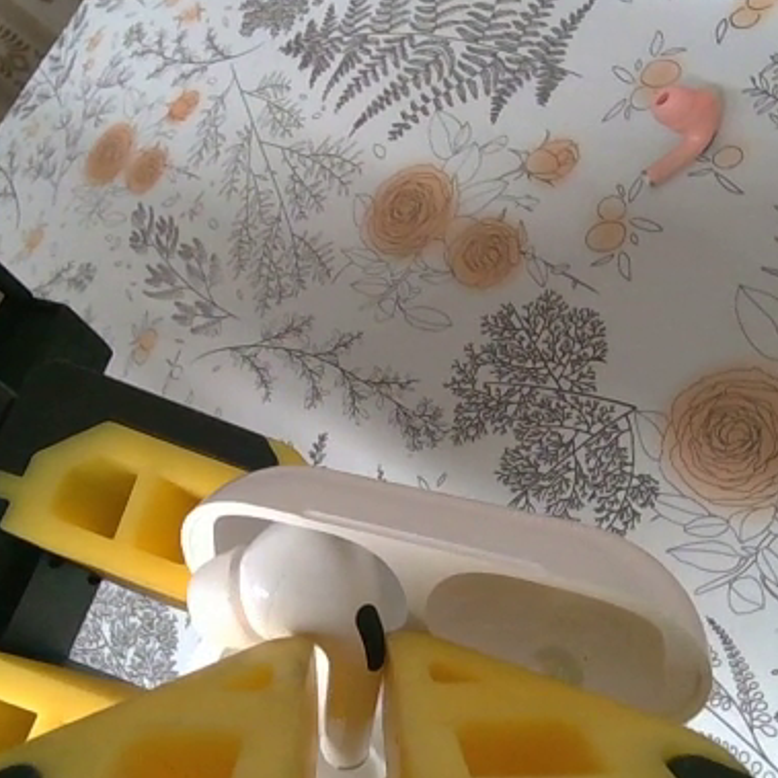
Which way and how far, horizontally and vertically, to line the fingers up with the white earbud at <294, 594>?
Left: 0.6 cm / up: 1.0 cm

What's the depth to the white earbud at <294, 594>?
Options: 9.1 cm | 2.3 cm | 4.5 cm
9.1 cm

